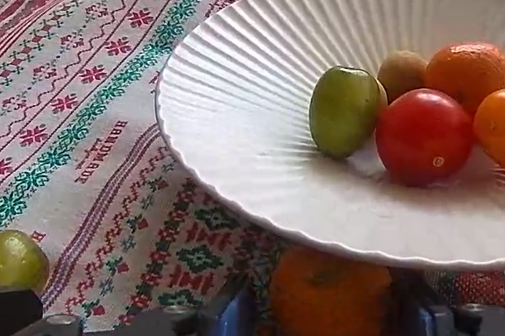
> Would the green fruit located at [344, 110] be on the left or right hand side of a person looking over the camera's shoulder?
Right
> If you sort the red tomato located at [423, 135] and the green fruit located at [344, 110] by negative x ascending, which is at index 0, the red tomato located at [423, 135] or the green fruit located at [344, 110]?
The red tomato
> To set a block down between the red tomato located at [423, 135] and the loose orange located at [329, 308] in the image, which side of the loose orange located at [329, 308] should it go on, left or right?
Right
